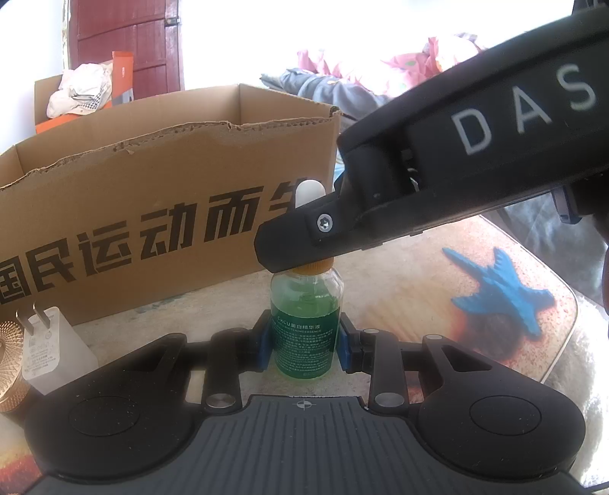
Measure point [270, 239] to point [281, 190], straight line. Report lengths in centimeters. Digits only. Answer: 8.2
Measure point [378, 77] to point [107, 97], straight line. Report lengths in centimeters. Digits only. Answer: 102.5
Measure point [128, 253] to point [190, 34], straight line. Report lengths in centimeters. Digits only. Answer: 196.7
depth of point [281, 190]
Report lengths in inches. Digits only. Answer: 6.6
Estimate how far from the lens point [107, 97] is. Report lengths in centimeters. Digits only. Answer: 82.1
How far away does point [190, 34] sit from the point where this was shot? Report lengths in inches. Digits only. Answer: 53.1
